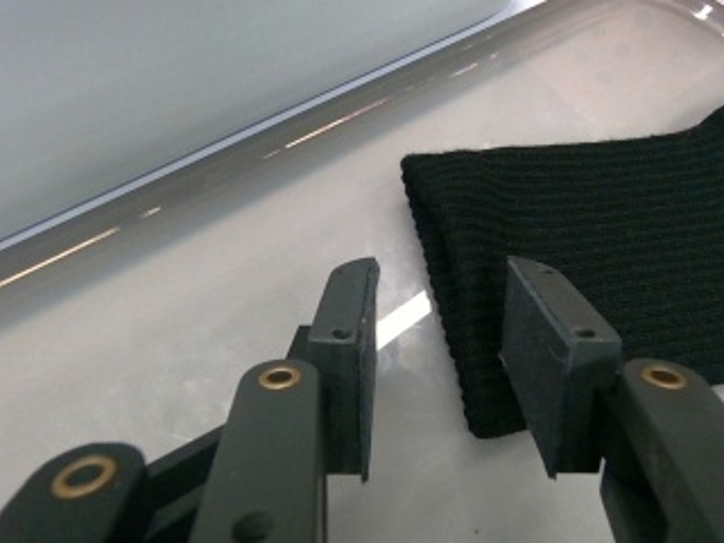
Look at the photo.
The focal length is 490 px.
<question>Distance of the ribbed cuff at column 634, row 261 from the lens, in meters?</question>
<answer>0.110 m</answer>
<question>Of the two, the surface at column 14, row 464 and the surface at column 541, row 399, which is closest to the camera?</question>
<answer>The surface at column 541, row 399</answer>
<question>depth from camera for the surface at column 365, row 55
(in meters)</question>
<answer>0.151 m</answer>
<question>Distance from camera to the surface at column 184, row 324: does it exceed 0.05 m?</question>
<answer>Yes</answer>
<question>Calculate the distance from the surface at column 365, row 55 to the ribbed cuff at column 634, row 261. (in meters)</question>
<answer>0.098 m</answer>
